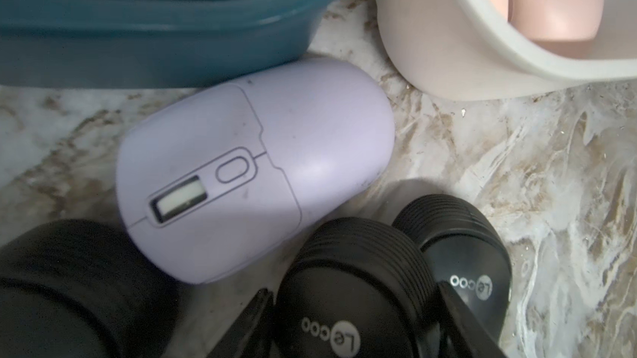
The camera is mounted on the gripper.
- The lavender oval mouse won't move. To reach it, does the teal bin located at (96, 22) go up or down in the image?
- down
- Seen from the camera, does the lavender oval mouse have to move closer or farther to get over to the teal bin located at (96, 22)?
- closer
- Toward which side of the photo does the teal bin located at (96, 22) have to be moved to sit in line with the gripper?
- right
- The lavender oval mouse is the target. Which way does the teal bin located at (96, 22) have to move in the image to reach it, right or left?
- right
